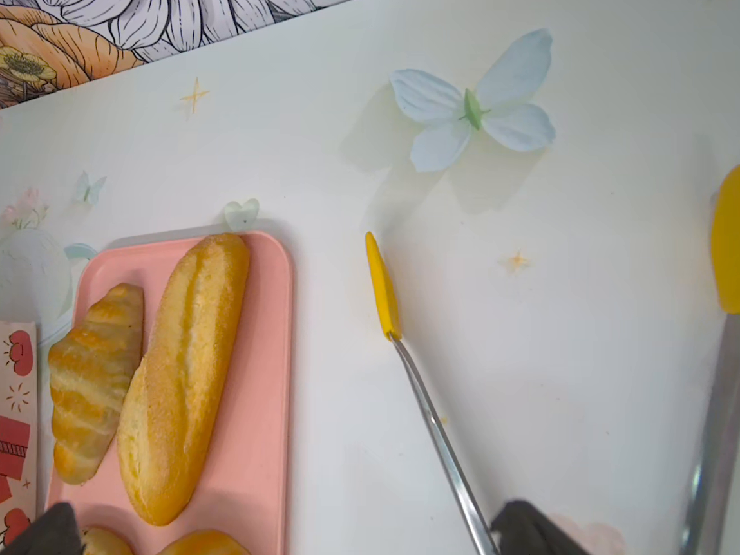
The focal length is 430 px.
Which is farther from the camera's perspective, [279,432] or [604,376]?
[279,432]

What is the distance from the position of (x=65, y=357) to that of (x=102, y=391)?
43 millimetres

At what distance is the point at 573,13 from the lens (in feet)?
1.027

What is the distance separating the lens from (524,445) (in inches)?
10.41

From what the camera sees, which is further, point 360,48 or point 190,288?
point 360,48

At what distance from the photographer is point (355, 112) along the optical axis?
34.2cm

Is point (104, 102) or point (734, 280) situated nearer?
point (734, 280)

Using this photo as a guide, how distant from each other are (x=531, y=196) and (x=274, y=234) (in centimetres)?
18.1

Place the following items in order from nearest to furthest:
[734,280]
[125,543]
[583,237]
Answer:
[734,280]
[583,237]
[125,543]

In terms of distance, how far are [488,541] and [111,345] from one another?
0.962 feet

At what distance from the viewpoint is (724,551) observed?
23.8 cm

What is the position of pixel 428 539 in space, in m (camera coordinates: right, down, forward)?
(0.031, 0.142, 0.266)

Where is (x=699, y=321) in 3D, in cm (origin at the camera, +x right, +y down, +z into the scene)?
(16.4, 2.1, 25.9)

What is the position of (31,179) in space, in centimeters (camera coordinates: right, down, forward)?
(-39.4, -10.6, 43.7)

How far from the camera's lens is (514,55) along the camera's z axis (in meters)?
0.318

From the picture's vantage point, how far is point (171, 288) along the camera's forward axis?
296 mm

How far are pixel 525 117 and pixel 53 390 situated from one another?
0.403 meters

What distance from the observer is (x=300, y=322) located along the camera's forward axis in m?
0.314

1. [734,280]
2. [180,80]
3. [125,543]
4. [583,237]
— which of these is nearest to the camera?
[734,280]

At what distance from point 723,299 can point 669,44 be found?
5.72 inches

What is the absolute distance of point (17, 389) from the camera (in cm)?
33.5

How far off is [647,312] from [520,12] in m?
0.201

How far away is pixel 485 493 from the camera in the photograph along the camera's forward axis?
264 mm
